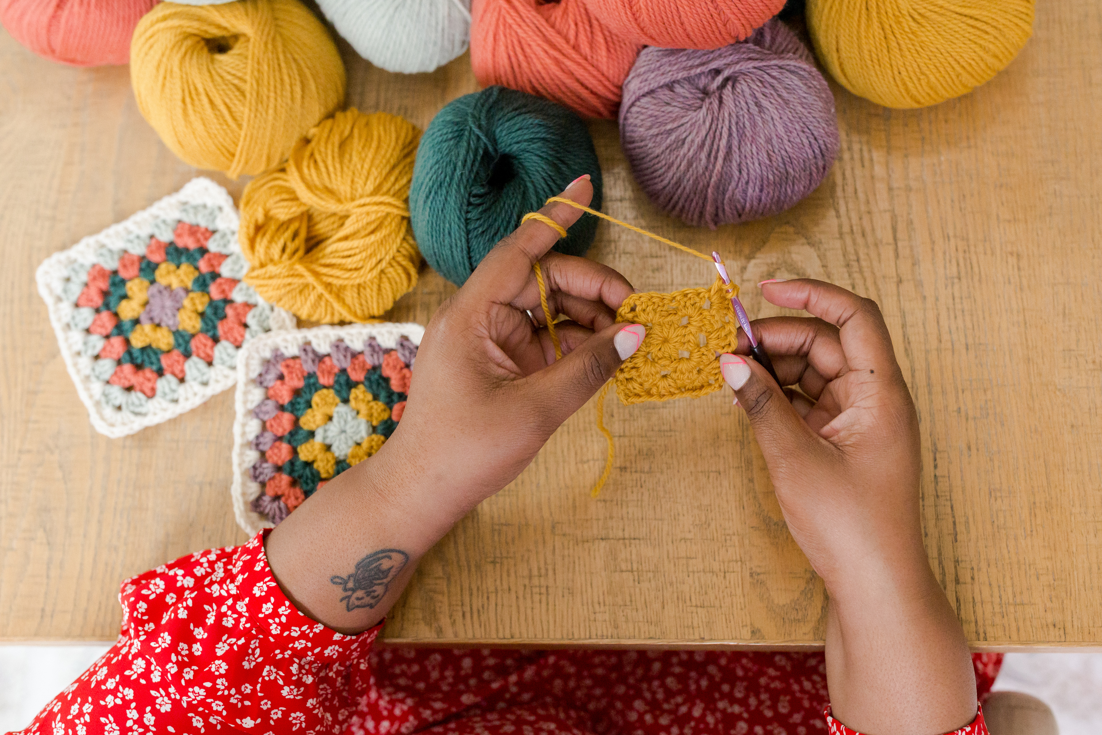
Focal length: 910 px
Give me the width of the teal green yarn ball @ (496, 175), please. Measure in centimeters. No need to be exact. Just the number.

9

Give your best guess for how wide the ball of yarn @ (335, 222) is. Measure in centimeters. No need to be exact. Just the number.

9

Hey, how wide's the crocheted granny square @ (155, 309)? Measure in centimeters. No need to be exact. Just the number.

11

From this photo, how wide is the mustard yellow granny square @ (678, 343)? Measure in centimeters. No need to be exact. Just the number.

6

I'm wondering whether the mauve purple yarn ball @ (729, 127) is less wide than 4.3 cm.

no

